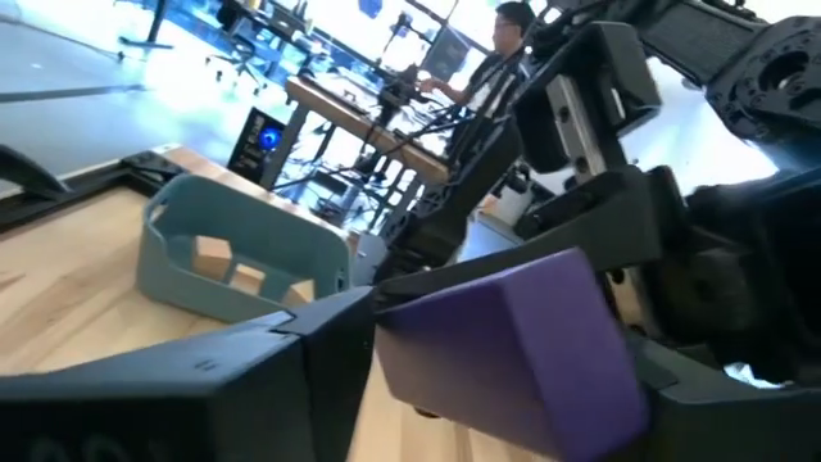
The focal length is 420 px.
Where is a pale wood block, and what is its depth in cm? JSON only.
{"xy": [212, 249], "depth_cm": 39.4}
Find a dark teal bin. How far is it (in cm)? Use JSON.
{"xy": [289, 248], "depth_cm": 50.7}
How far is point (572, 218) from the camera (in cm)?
13.8
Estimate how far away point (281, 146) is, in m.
1.837
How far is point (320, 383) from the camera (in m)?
0.066
